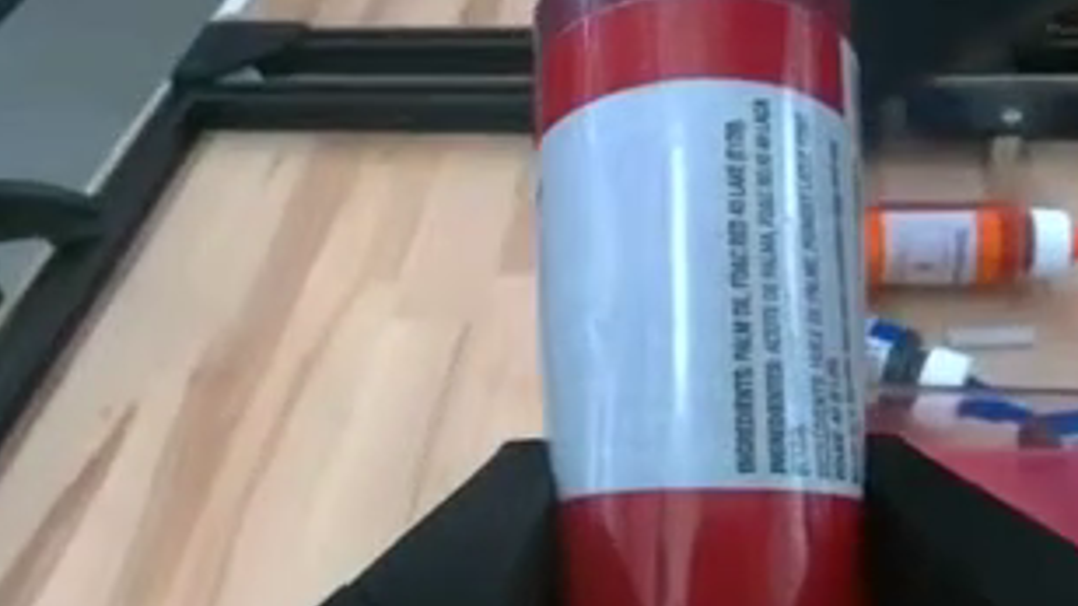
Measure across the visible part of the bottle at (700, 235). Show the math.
Real size ≈ 2.9 cm
Endpoints: (542, 240), (860, 230)
Size in pixels = sqrt((860 - 542)^2 + (240 - 230)^2) = 318 px
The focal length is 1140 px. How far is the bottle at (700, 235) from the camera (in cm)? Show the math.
Distance from the camera = focal length * real size / size in pixels = 1140 * 2.9 / 318 = 10.4 cm
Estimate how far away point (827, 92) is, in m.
0.107
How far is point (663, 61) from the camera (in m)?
0.104
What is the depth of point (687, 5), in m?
0.105
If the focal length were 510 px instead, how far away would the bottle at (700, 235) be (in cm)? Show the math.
Distance from the camera = focal length * real size / size in pixels = 510 * 2.9 / 318 = 4.7 cm
